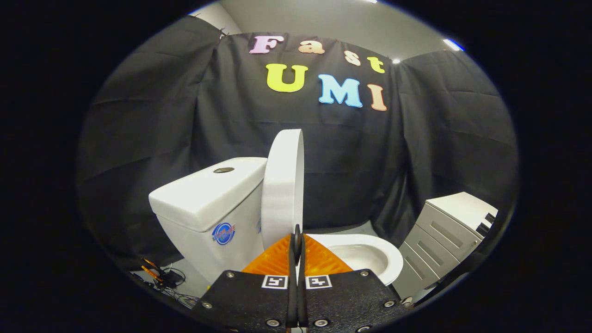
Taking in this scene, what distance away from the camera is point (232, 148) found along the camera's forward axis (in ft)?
2.940

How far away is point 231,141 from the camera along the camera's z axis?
887 millimetres

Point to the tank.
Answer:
(207, 194)

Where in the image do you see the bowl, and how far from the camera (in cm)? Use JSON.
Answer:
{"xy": [365, 254], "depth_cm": 44.1}

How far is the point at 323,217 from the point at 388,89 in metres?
1.434

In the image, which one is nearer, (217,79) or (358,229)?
(217,79)

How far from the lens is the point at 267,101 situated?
88.9cm

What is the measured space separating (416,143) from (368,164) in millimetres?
445

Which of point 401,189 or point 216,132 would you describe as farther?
point 401,189

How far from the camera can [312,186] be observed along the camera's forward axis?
1022 mm

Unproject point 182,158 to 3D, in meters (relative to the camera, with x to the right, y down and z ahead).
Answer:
(-0.719, -0.099, 0.716)

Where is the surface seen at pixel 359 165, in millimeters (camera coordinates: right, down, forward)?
(434, -62, 1067)

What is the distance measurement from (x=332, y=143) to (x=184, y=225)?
0.987m

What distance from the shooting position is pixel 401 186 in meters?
1.018

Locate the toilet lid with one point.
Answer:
(283, 185)

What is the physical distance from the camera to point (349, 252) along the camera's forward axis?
1.531ft

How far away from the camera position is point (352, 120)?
1.009 m

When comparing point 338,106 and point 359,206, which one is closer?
point 338,106

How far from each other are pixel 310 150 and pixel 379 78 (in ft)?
3.573

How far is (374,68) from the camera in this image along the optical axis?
3.263ft
